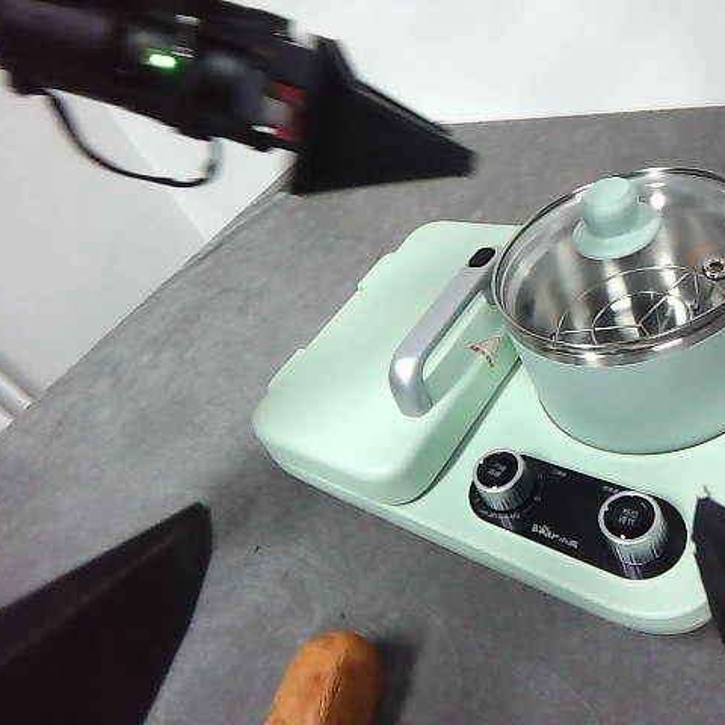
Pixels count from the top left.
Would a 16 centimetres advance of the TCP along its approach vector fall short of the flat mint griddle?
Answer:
Yes
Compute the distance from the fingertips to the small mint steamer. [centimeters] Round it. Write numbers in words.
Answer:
Twenty-six centimetres
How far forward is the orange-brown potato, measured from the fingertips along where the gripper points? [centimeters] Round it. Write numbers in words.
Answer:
Nineteen centimetres
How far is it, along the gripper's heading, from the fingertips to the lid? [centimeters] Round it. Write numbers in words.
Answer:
Twenty-seven centimetres
